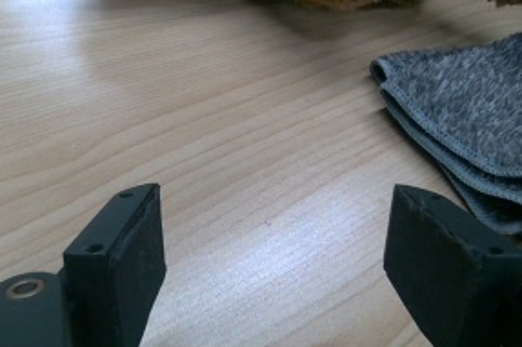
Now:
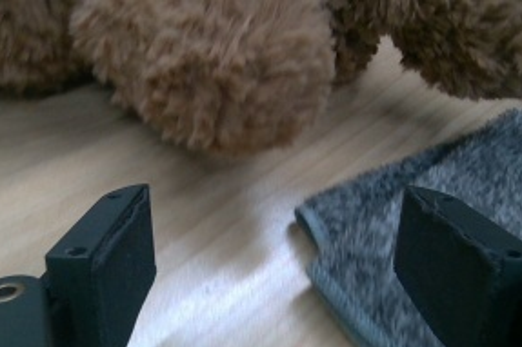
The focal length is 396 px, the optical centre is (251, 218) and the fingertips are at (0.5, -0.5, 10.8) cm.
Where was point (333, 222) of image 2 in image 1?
[399, 67]
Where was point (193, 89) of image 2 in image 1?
out of view
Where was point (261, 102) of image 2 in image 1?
out of view
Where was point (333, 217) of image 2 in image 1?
[399, 65]
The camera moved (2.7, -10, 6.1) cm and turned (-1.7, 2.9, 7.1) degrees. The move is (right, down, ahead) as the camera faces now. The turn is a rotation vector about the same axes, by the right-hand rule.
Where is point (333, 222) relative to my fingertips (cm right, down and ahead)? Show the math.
In image 1: (399, 67)
Lens distortion: small
Without the rotation = (399, 67) rotated by (1.7, -2.9, -7.1) degrees = (358, 40)
Shift in y = 40 - 222 = -182 px
Pixels from centre = 40 - 218 = -178 px
Depth = (focal length * move down - pixels from centre * move ahead) / shift = (396 * (-10) - (-178) * 6.1) / (-182) = (-3960 - (-1085.8)) / (-182) = -2874.2 / (-182) = 15.8 cm
Right of the camera = (x - centre x) * depth / focal length = (333 - 251) * 15.8 / 396 = 3.3 cm
Down from the camera = (y - centre y) * depth / focal length = (222 - 218) * 15.8 / 396 = 0.2 cm
From the fingertips = (right, down, depth) - fingertips = (3.3, 0.2, 15.8) - (0.5, -0.5, 10.8) = (2.8, 0.7, 5.0) cm
Would closing now pinch that exact spot? no
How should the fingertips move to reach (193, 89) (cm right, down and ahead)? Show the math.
In image 1: out of view, so can't triangulate
Depth by eye ~ 14.0 cm
Right of the camera = (x - centre x) * depth / focal length = (193 - 251) * 14.0 / 396 = -2.1 cm
Down from the camera = (y - centre y) * depth / focal length = (89 - 218) * 14.0 / 396 = -4.6 cm
From the fingertips = (right, down, depth) - fingertips = (-2.1, -4.6, 14.0) - (0.5, -0.5, 10.8) = (-2.6, -4.1, 3.2) cm
Would closing now pinch that exact spot? no
